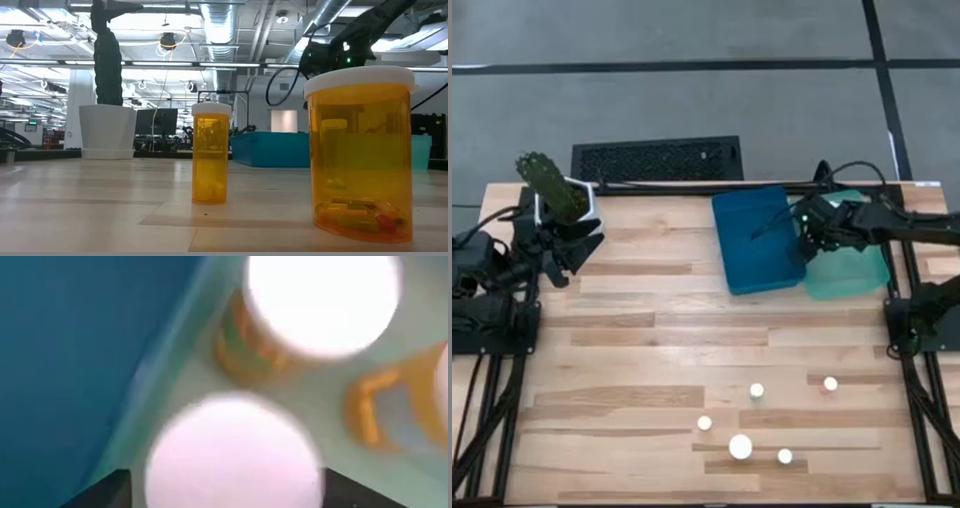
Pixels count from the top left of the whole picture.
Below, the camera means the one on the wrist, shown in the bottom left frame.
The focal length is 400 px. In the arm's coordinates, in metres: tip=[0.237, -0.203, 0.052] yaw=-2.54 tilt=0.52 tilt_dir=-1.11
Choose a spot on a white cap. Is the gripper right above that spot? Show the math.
White cap: at (233, 491)
Where the gripper would land: (216, 479)
Error right in the picture ≈ -0.001 m
Error up in the picture ≈ -0.003 m
Picture right, in the arm's axes = (cos(yaw), sin(yaw)) = (cos(-2.54), sin(-2.54)) = (-0.824, -0.566)
Picture up, in the arm's axes = (-sin(yaw), cos(yaw)) = (0.566, -0.824)
Move = error right · picture right + error up · picture up = -0.001 · (-0.824, -0.566) + (-0.003) · (0.566, -0.824) = (-0.001, 0.003) m
Target = tip + move = (0.237, -0.203) + (-0.001, 0.003) = (0.236, -0.200) m
Length of the move = √((-0.001)² + 0.003²) = 0.003 m
Lined up (within 0.02 m)? 0.003 < 0.02, so yes
